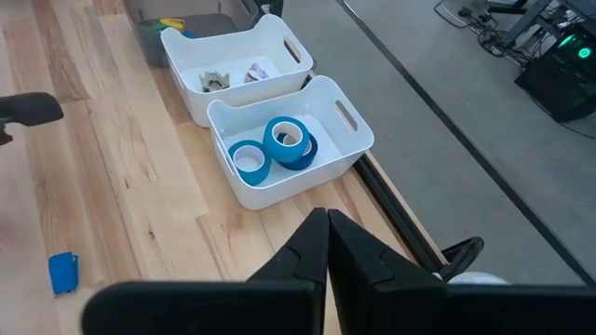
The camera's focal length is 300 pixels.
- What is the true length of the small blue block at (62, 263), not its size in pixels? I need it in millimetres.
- 38 millimetres
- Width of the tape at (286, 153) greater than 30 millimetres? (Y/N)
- Y
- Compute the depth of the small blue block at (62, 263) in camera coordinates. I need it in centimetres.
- 31 centimetres
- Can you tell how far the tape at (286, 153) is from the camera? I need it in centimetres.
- 40 centimetres
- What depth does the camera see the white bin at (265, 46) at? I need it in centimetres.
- 53 centimetres
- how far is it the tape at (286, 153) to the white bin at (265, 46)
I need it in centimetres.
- 23 centimetres
